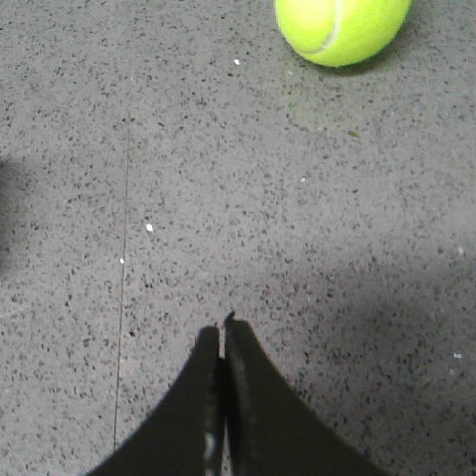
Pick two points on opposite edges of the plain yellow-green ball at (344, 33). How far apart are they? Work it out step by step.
Actual span ≈ 5.6 cm
Opposite edges: (282, 33), (396, 33)
Span in pixels = 396 - 282 = 114 px
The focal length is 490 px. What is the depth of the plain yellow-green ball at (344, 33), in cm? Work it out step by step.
Depth = focal length * actual span / span in pixels = 490 * 5.6 / 114 = 24.1 cm
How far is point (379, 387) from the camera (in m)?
0.215
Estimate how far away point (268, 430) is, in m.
0.071
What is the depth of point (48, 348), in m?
0.240
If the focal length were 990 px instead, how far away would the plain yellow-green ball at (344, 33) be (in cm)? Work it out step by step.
Depth = focal length * actual span / span in pixels = 990 * 5.6 / 114 = 48.6 cm
